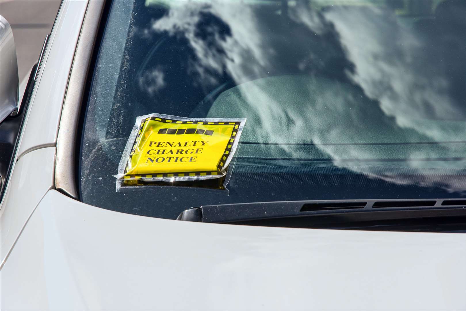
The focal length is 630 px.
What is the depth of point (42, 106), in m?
0.917
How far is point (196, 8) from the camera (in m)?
1.017
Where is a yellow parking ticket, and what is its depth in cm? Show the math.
Position in the image: (179, 148)
Endpoints: (122, 156), (238, 139)
Apparent span = sqrt((238 - 122)^2 + (156 - 139)^2) = 117 px
Real span ≈ 16.0 cm
Distance from the camera = focal length * real span / apparent span = 630 * 16.0 / 117 = 86.2 cm
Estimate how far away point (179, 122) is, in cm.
89.6
